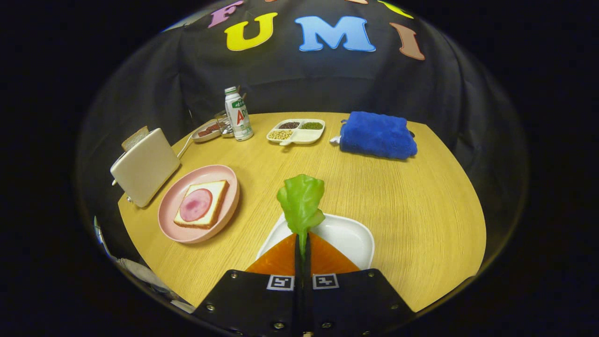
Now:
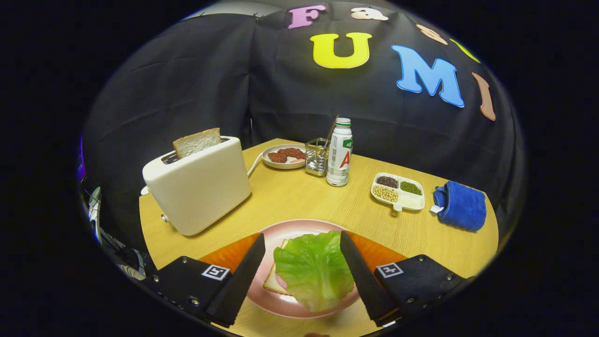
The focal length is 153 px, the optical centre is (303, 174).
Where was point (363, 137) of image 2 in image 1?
[277, 97]
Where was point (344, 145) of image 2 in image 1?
[233, 106]
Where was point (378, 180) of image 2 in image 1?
[279, 126]
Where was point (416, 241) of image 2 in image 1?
[303, 170]
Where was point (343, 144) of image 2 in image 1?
[232, 106]
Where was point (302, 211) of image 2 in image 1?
[210, 165]
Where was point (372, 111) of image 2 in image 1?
[279, 73]
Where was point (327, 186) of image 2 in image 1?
[236, 142]
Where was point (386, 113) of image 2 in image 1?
[292, 71]
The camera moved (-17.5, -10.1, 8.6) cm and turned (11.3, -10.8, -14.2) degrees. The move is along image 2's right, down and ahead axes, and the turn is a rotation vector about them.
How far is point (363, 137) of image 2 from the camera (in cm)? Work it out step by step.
Match in image 1: (277, 97)
Lens distortion: too large to triangulate
Estimated depth: about 63.7 cm
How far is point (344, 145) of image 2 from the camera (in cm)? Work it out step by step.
Match in image 1: (233, 106)
Lens distortion: too large to triangulate
Estimated depth: about 35.7 cm
